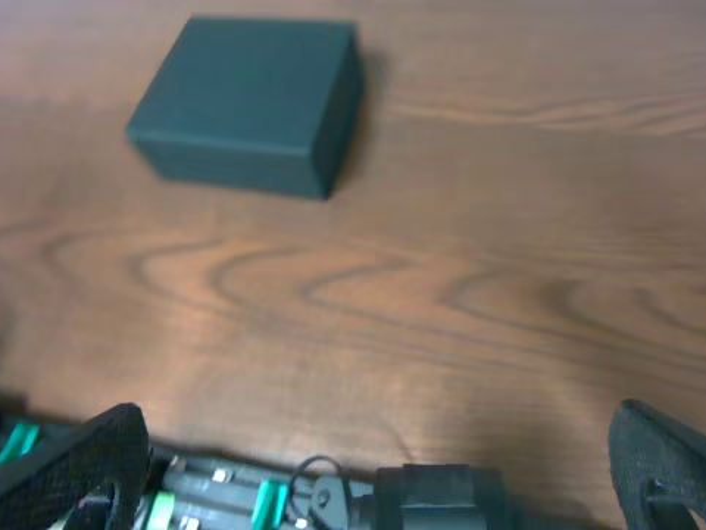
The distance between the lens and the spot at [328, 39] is 50.2 cm.
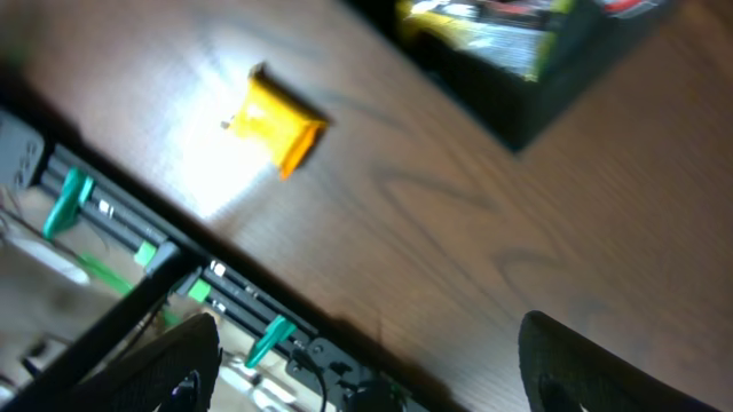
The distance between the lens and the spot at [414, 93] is 29.9 cm.
